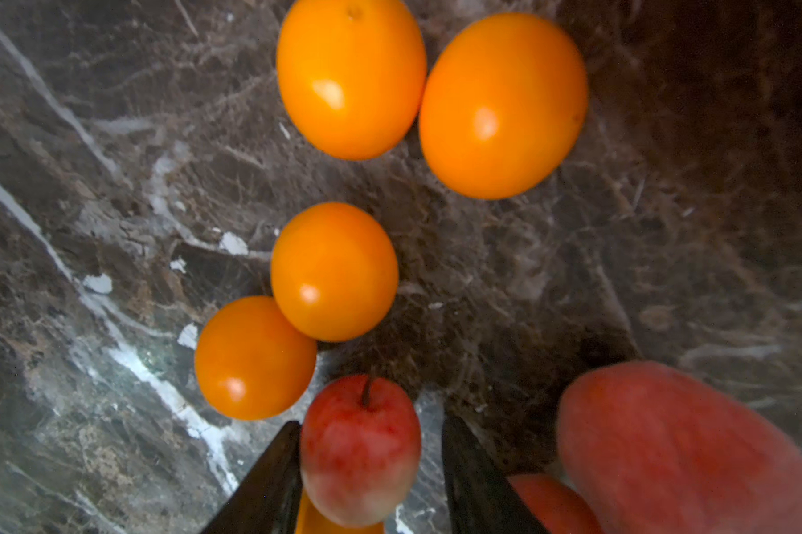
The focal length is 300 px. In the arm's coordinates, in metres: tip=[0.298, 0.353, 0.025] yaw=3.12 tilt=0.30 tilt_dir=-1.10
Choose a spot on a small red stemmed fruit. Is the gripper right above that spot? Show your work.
Small red stemmed fruit: at (359, 463)
Spot straight below the gripper: (374, 436)
Gap right in the picture: about -0.001 m
Gap up in the picture: about 0.008 m, after correcting for the viewing angle (in raw pixels, the point is below the landing spot)
Picture right, in the arm's axes = (cos(yaw), sin(yaw)) = (cos(3.12), sin(3.12)) = (-1.000, 0.022)
Picture up, in the arm's axes = (-sin(yaw), cos(yaw)) = (-0.022, -1.000)
Move = gap right * picture right + gap up * picture up = -0.001 * (-1.000, 0.022) + 0.008 * (-0.022, -1.000) = (0.001, -0.008) m
New position = tip + move = (0.298, 0.353) + (0.001, -0.008) = (0.299, 0.345) m
Length of the move = sqrt(0.001^2 + (-0.008)^2) = 0.008 m
Lined up (within 0.02 m)? 0.008 < 0.02, so yes
